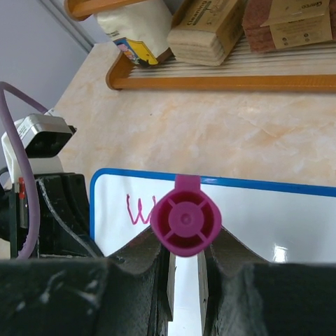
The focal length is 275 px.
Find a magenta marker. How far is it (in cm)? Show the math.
Position in the image: (185, 222)
Opposite edges: (169, 192), (204, 249)
Span in the image = √((204 − 169)² + (249 − 192)²) = 67 px
Real span ≈ 1.7 cm
Distance from the camera = focal length × real span / span in the image = 275 × 1.7 / 67 = 7.0 cm
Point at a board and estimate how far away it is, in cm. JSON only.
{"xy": [294, 224], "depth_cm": 17.3}
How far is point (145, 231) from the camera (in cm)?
10.2
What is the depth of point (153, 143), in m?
0.46
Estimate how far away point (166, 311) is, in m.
0.08
